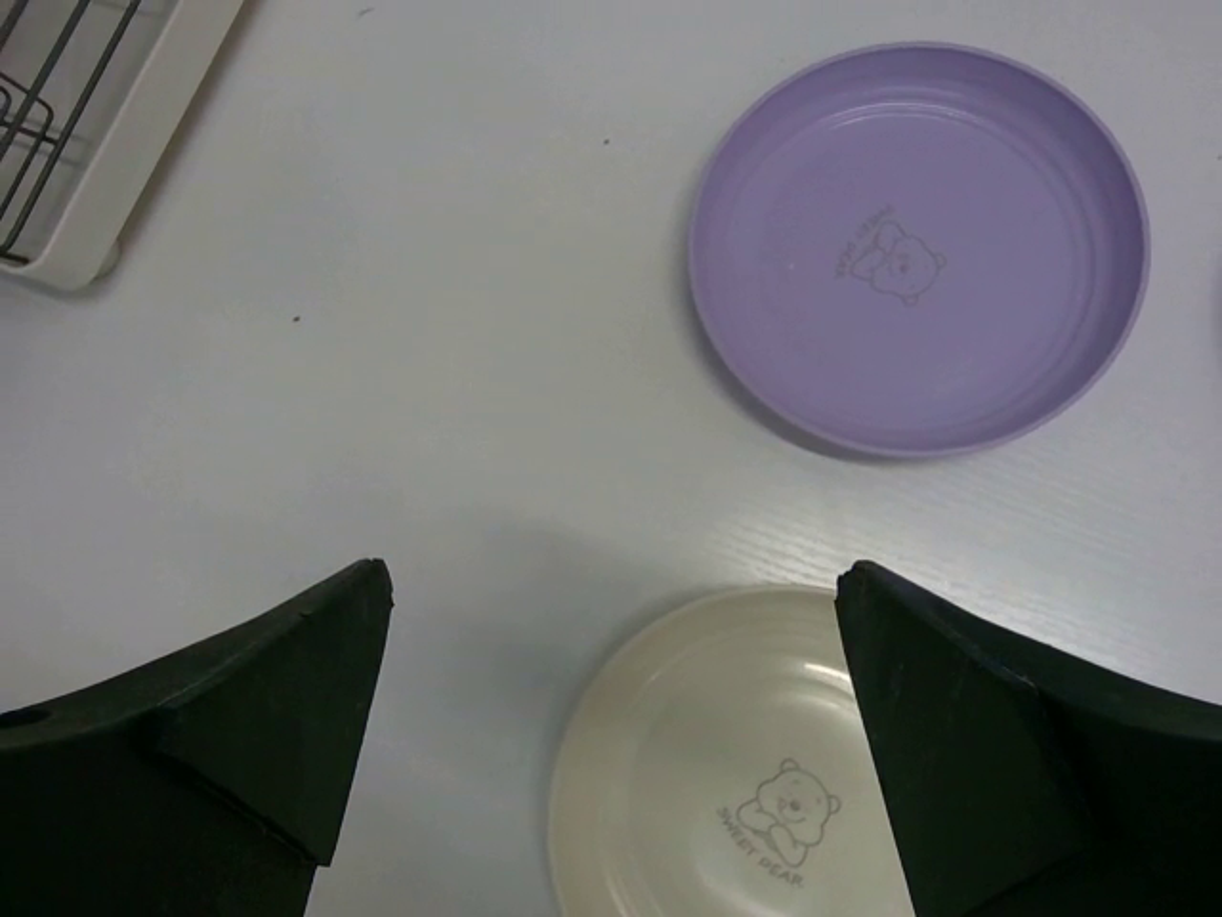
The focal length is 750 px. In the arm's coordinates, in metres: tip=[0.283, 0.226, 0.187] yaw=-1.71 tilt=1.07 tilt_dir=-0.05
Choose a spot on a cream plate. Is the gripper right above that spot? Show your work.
Cream plate: pixel (745, 765)
Where the gripper would land: (686, 603)
Offset right in the picture ≈ 0.023 m
Offset up in the picture ≈ -0.069 m
Picture right, in the arm's axes = (cos(yaw), sin(yaw)) = (cos(-1.71), sin(-1.71)) = (-0.139, -0.990)
Picture up, in the arm's axes = (-sin(yaw), cos(yaw)) = (0.990, -0.139)
Move = offset right · picture right + offset up · picture up = 0.023 · (-0.139, -0.990) + (-0.069) · (0.990, -0.139) = (-0.072, -0.013) m
Target = tip + move = (0.283, 0.226) + (-0.072, -0.013) = (0.211, 0.213) m
Length of the move = √((-0.072)² + (-0.013)²) = 0.073 m
Lined up (within 0.02 m)? 0.073 ≥ 0.02, so no
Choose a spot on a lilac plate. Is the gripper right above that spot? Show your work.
Lilac plate: pixel (917, 249)
Where the gripper would land: (686, 603)
Offset right in the picture ≈ 0.114 m
Offset up in the picture ≈ 0.164 m
Picture right, in the arm's axes = (cos(yaw), sin(yaw)) = (cos(-1.71), sin(-1.71)) = (-0.139, -0.990)
Picture up, in the arm's axes = (-sin(yaw), cos(yaw)) = (0.990, -0.139)
Move = offset right · picture right + offset up · picture up = 0.114 · (-0.139, -0.990) + 0.164 · (0.990, -0.139) = (0.147, -0.136) m
Target = tip + move = (0.283, 0.226) + (0.147, -0.136) = (0.430, 0.090) m
Length of the move = √(0.147² + (-0.136)²) = 0.200 m
Lined up (within 0.02 m)? 0.200 ≥ 0.02, so no
